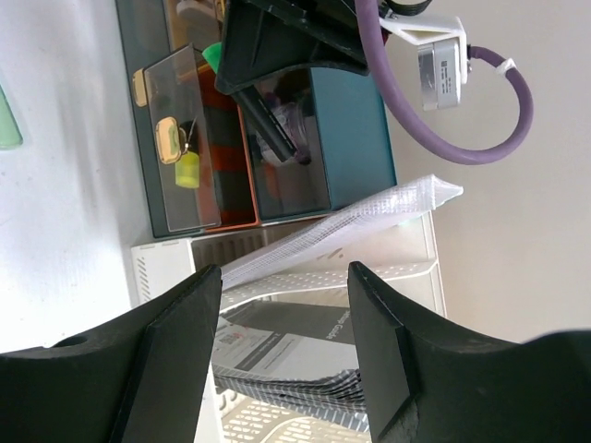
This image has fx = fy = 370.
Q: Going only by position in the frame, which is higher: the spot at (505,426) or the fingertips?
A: The fingertips.
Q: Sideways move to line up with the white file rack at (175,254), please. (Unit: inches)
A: Left by 4.5 inches.
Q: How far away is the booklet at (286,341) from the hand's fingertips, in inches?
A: 11.7 inches.
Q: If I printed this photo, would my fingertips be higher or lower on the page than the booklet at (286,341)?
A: Higher.
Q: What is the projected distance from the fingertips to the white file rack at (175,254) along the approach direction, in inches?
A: 5.1 inches.
